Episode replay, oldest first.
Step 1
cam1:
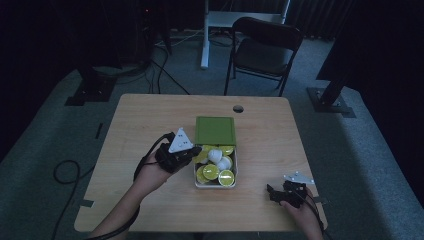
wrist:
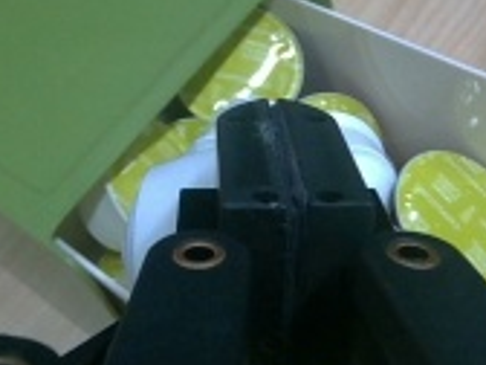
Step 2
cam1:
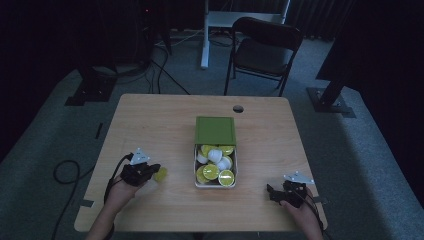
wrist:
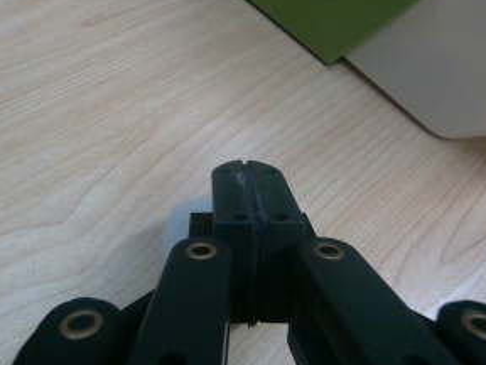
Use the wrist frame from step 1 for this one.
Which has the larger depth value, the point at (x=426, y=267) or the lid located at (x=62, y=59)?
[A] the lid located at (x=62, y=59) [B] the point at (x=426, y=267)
[A] the lid located at (x=62, y=59)
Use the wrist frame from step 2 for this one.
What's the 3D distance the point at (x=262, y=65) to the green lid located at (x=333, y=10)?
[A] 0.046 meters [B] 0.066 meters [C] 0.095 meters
[A] 0.046 meters
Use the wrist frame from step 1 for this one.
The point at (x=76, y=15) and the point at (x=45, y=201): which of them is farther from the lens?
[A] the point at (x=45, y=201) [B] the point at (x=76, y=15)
[B] the point at (x=76, y=15)
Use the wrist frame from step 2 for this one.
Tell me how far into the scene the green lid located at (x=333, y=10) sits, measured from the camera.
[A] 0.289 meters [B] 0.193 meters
[B] 0.193 meters
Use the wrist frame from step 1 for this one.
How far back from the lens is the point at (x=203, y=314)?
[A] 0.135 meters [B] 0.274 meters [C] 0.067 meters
[C] 0.067 meters
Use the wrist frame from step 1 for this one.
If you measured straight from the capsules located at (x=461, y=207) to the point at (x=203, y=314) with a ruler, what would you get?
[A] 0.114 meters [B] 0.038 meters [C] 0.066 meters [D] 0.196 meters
[D] 0.196 meters
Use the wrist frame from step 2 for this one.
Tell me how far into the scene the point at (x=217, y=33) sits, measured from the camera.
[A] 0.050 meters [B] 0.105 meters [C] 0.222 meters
[C] 0.222 meters
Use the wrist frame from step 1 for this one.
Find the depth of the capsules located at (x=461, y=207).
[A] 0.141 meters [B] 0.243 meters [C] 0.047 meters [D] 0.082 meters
[B] 0.243 meters
